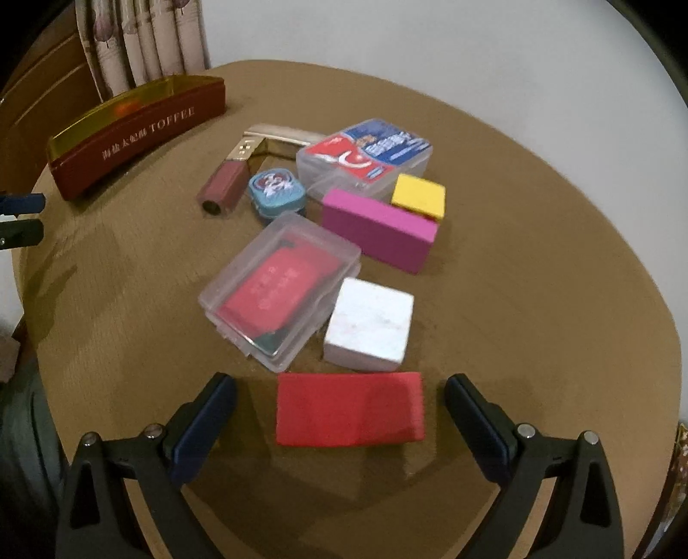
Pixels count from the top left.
**Question:** Is the surface at (x=195, y=267) at less than 0.3 m from the camera? Return a boolean.
**Answer:** true

**Question:** how far away is the surface at (x=447, y=228) from the camera in this shot
Measure in meters. Digits only.
**Answer:** 0.183

**Question:** Where along the depth axis is the surface at (x=299, y=435), counting from the camera? Measure in meters. Digits only.
**Answer:** 0.098

**Question:** Measured from the camera, is the surface at (x=198, y=147) farther than the surface at (x=495, y=216)? Return a boolean.
**Answer:** true

